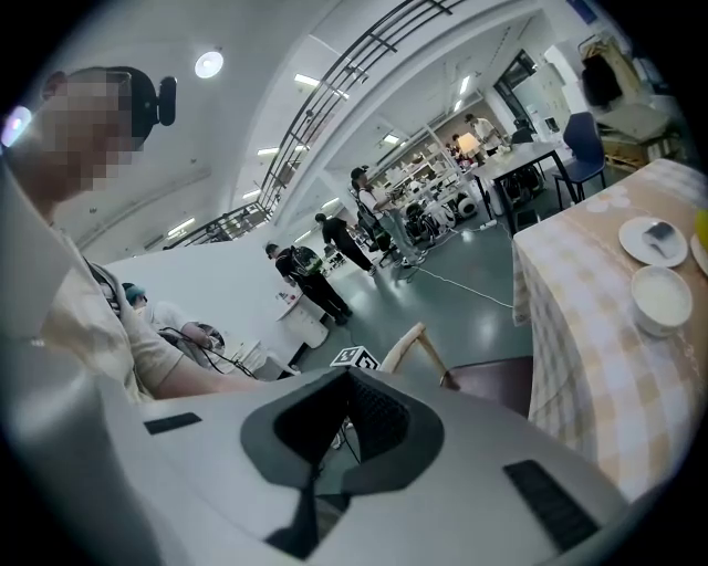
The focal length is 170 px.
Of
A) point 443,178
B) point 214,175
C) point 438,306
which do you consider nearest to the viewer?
point 438,306

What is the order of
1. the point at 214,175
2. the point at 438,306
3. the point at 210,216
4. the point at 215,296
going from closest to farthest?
1. the point at 438,306
2. the point at 215,296
3. the point at 214,175
4. the point at 210,216

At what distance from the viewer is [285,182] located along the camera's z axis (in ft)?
12.980

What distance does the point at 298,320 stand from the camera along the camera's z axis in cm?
232.8

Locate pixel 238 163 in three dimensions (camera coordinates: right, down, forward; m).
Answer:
(-3.543, -3.980, 4.036)

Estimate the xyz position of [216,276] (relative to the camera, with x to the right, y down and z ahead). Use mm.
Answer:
(-1952, -153, 2081)

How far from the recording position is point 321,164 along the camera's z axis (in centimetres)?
296.4

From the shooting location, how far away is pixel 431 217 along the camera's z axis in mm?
2522

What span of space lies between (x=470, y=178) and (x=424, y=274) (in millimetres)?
2615

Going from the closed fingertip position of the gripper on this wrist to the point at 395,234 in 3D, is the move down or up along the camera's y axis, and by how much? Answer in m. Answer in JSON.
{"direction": "up", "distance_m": 0.781}

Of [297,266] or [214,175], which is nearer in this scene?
[297,266]

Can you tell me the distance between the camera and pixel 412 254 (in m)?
2.364

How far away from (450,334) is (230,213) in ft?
18.778

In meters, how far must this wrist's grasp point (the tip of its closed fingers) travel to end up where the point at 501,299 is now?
1.418

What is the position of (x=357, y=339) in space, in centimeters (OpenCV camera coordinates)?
(10.2, 63.0, 194.6)

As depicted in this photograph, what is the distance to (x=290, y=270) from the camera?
220.8 centimetres

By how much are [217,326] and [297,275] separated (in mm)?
1302

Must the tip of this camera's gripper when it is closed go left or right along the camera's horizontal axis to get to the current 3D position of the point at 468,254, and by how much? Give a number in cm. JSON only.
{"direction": "right", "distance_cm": 134.8}

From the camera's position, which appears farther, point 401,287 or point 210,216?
point 210,216

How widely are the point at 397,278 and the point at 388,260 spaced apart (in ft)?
3.209

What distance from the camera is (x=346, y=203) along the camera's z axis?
11.151 feet

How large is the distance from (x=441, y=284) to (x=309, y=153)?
134.91 inches

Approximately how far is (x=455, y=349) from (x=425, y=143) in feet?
11.180

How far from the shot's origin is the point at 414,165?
250.3 centimetres

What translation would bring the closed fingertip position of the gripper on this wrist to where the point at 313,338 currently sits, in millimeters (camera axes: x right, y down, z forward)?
(-528, 721, 2315)

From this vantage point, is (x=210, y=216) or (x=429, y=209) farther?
(x=210, y=216)

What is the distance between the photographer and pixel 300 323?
7.675 feet
